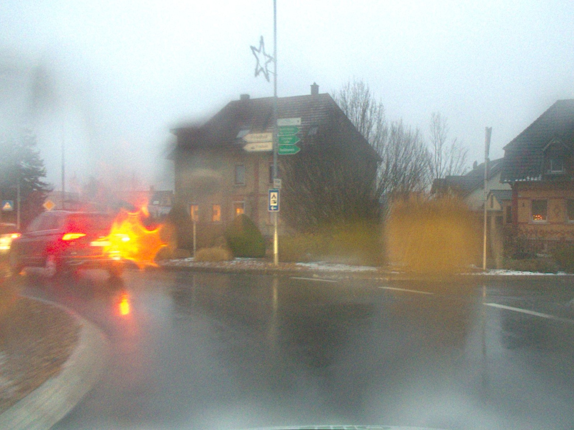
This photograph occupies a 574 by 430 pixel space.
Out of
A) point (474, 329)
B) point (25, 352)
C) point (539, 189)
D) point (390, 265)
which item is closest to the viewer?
point (25, 352)

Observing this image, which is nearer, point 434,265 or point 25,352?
point 25,352

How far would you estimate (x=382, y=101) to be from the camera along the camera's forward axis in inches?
966

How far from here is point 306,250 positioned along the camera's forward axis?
20017 millimetres

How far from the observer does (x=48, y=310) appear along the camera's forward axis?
8241mm

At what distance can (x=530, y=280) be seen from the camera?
1487cm

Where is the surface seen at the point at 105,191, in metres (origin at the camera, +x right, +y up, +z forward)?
(-11.14, 1.35, 36.21)

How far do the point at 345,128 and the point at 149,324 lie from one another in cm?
1661

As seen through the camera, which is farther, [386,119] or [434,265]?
[386,119]

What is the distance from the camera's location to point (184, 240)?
23.6 meters

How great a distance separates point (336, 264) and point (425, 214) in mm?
3050

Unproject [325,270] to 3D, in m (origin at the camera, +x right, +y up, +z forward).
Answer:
(1.07, -1.46, 15.93)

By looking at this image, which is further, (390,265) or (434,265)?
(390,265)

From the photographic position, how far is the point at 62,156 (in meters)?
38.3

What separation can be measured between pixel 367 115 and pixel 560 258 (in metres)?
10.7

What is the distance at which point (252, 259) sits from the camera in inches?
809

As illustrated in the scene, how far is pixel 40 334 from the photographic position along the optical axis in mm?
6471

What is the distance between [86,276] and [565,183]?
30.7 metres

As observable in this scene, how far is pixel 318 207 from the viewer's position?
24.3 m

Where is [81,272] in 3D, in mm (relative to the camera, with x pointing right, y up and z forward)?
(-4820, -1290, 13886)

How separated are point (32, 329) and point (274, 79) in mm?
12130

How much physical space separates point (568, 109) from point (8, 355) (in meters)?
40.7

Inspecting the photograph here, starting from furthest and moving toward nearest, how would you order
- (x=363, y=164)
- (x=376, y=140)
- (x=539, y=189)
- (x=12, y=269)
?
1. (x=539, y=189)
2. (x=363, y=164)
3. (x=376, y=140)
4. (x=12, y=269)
